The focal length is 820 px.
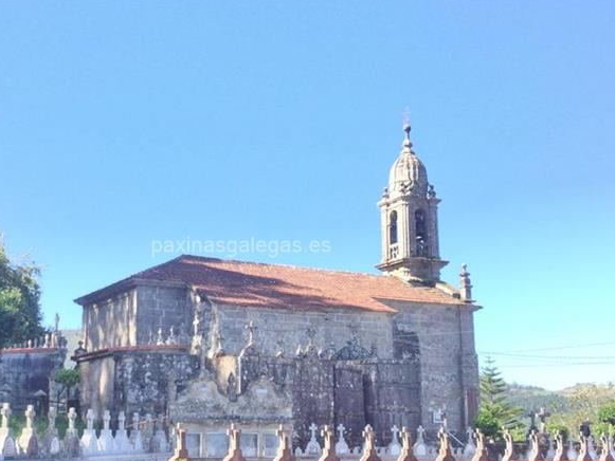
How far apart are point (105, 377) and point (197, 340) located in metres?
3.74

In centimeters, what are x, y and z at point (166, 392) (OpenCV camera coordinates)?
(-462, 534, 2638)

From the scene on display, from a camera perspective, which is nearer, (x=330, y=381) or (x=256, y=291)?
(x=330, y=381)

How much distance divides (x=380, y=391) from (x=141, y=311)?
9887mm

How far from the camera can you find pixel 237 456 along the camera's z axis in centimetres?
1609

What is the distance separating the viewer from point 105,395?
26.9m

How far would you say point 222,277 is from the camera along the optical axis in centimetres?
3500

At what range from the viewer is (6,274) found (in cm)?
3813

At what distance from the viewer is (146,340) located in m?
31.8

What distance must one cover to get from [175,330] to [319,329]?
6187mm

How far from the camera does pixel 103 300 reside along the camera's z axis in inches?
1368

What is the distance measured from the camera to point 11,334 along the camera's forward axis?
31.1 meters

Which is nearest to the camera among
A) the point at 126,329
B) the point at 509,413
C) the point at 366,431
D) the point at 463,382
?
the point at 366,431

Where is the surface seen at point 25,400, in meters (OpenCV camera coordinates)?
(-9.84, 5.95, 27.74)

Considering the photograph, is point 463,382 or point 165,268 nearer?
point 165,268

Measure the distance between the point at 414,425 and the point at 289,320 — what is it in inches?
261

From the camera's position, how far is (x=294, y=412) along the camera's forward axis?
2752cm

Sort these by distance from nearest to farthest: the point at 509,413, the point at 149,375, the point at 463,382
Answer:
the point at 149,375, the point at 463,382, the point at 509,413

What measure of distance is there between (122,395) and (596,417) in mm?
35740

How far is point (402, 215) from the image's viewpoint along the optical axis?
4544cm

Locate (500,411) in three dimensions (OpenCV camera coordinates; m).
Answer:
(10.39, 9.86, 45.00)

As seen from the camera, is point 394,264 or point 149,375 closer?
point 149,375

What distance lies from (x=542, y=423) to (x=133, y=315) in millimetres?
19952
